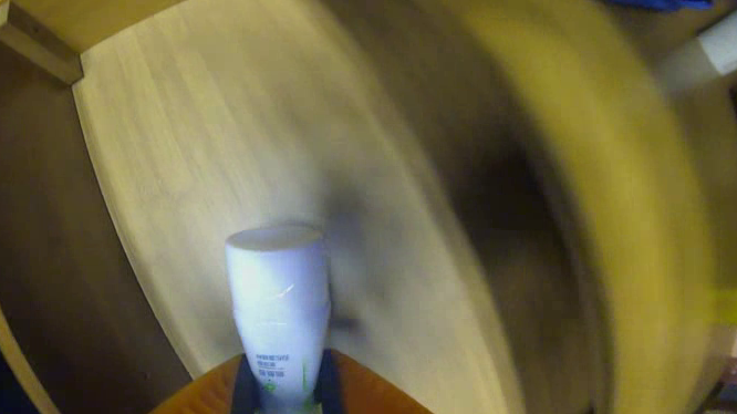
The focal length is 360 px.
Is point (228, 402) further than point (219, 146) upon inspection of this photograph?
No

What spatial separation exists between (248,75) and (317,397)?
7.66 inches

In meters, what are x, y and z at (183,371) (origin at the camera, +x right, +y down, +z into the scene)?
(-0.104, 0.113, 0.172)

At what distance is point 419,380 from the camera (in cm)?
19.5

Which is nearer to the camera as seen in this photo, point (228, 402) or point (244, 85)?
point (228, 402)

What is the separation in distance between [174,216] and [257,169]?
56 mm

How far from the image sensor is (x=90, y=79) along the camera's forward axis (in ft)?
0.58

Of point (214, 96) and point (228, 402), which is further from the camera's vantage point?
point (214, 96)

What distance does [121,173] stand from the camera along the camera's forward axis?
0.584 ft

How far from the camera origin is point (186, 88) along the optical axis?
0.614 feet

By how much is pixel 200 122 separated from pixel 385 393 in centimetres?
18.3

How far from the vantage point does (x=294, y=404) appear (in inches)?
4.43

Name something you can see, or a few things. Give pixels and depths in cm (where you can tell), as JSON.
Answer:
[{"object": "counter", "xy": [687, 60]}, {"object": "open drawer", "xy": [234, 115], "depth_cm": 19.0}, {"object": "white tube", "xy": [279, 303]}]

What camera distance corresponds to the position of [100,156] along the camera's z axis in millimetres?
177

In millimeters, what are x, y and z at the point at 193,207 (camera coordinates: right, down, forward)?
(-96, 0, 184)

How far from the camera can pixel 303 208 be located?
0.19m

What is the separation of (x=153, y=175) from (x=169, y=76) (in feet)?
0.24

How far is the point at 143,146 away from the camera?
181mm
